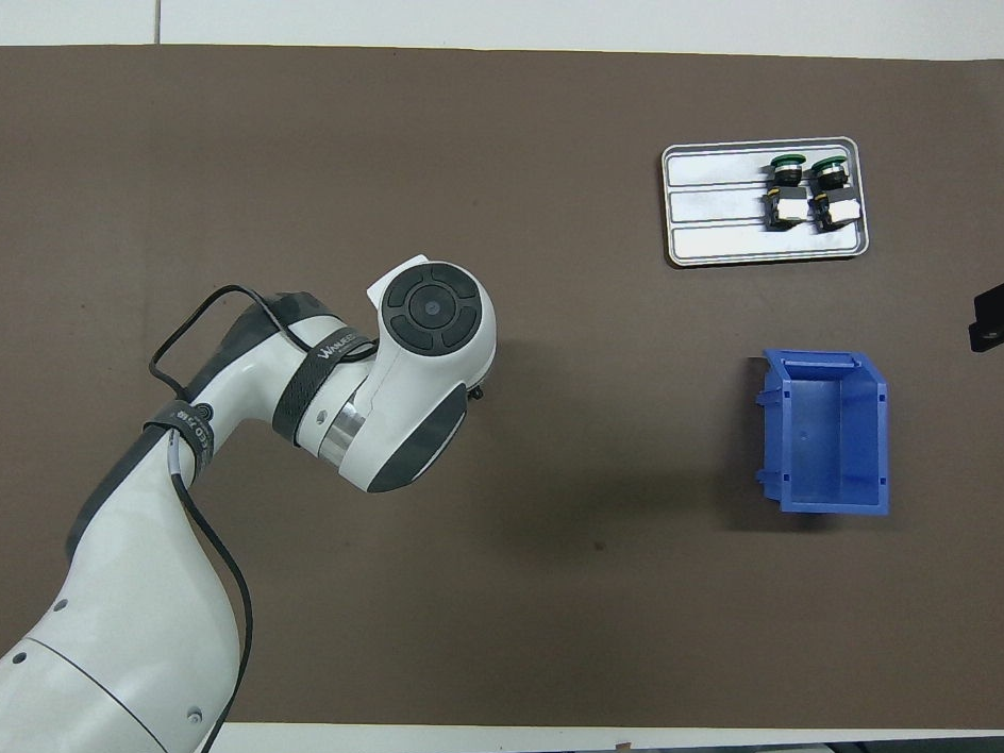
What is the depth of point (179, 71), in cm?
88.1
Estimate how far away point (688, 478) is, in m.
0.843
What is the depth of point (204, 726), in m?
0.388
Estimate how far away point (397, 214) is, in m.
0.874
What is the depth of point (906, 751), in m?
1.565
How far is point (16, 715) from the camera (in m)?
0.335
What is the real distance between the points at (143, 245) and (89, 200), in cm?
9.2
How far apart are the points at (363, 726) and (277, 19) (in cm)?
84.0
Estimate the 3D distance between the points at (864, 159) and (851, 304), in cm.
17.9
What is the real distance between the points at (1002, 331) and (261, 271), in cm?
71.9
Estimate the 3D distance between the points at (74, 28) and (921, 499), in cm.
115.5
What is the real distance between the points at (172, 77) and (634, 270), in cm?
60.3
